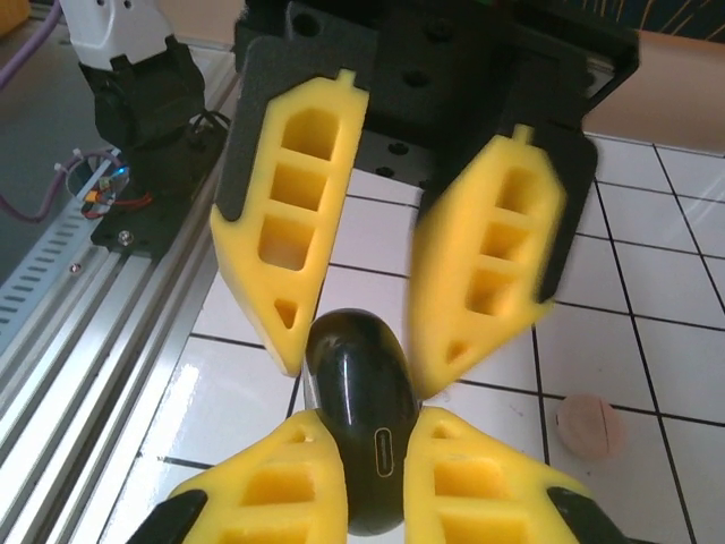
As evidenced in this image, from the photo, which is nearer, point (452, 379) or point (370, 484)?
point (370, 484)

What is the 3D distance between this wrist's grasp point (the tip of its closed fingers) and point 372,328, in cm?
2.4

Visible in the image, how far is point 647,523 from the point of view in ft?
1.043

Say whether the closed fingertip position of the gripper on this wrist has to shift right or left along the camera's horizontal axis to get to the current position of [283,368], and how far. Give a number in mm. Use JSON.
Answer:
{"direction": "left", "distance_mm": 19}

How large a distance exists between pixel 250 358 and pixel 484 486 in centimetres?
32.0

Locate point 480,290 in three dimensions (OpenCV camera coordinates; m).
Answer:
(0.028, 0.003, 0.105)

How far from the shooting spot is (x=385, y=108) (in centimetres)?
12.6

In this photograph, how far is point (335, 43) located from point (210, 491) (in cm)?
8.6

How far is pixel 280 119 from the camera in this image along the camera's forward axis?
9.0cm

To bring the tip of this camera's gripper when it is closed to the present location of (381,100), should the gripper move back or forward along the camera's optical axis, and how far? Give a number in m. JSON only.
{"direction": "forward", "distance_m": 0.030}

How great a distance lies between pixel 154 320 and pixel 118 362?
44 millimetres

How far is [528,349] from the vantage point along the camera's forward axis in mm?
397

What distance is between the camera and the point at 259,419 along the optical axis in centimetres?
33.8

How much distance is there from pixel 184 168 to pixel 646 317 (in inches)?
18.86

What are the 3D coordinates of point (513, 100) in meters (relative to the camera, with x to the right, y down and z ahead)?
(0.034, -0.039, 0.100)

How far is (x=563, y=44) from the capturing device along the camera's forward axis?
10.5 cm

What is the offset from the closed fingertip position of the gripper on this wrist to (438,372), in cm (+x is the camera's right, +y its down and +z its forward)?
(1.5, -1.3, 0.7)

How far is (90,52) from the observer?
334 millimetres

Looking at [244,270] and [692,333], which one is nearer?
[244,270]

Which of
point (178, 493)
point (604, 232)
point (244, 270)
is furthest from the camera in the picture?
point (604, 232)

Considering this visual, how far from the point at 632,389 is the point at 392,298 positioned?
0.727 ft

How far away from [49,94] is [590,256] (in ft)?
2.228

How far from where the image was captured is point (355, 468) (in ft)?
0.244

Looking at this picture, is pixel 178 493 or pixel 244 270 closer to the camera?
pixel 178 493

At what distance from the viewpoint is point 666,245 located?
0.495 m

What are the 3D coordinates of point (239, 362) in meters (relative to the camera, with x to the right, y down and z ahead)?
(-0.100, 0.070, 0.365)

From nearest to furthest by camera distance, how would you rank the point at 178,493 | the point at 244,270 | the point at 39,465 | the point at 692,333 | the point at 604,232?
the point at 178,493
the point at 244,270
the point at 39,465
the point at 692,333
the point at 604,232
